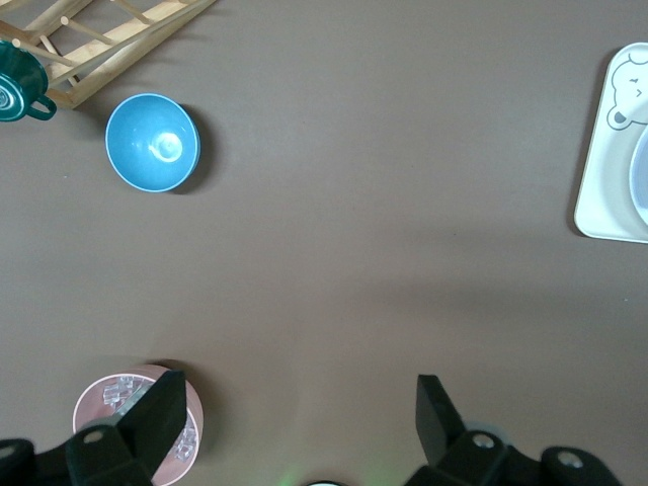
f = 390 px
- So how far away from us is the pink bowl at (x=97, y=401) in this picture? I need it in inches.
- 24.7 in.
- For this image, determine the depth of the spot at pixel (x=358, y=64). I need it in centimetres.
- 56.2 cm.
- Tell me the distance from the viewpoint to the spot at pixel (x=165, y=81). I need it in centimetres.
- 58.4 cm.
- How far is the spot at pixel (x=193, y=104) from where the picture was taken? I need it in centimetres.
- 58.8 cm.
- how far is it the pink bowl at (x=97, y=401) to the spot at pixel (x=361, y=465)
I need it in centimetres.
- 45.1 cm.
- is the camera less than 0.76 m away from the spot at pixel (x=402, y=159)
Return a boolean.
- True
